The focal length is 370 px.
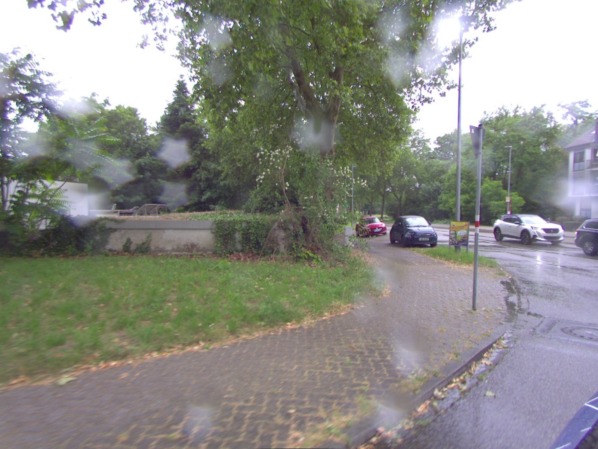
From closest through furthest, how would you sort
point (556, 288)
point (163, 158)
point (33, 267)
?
point (33, 267) < point (556, 288) < point (163, 158)

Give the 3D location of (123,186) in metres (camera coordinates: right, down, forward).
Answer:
(-17.77, -3.74, 37.56)

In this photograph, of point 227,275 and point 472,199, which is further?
point 472,199

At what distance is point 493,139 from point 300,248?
50.1m

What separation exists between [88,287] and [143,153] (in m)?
36.9

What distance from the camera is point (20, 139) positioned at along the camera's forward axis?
1041 cm

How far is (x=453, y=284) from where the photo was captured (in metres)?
8.49

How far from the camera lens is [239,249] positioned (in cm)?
972

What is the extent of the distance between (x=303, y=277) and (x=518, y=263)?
8.74 m

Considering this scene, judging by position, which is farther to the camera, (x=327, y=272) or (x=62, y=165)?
(x=62, y=165)

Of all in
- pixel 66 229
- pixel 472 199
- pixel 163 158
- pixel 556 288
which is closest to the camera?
pixel 556 288

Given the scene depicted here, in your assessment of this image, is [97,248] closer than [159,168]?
Yes

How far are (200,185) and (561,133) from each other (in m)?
51.4

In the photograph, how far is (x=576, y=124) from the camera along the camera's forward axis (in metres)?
55.0

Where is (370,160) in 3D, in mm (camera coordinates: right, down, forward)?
(5544, -4775, 28870)

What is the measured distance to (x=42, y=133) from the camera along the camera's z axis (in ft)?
34.2

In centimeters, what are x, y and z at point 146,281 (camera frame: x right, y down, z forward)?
(-258, 93, 629)

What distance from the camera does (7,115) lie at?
9133 mm

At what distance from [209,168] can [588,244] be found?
100 ft

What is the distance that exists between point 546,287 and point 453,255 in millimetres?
4549

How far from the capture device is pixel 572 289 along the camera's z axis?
792 centimetres

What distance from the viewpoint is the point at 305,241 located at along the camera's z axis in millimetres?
9882

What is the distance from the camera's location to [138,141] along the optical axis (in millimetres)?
37650
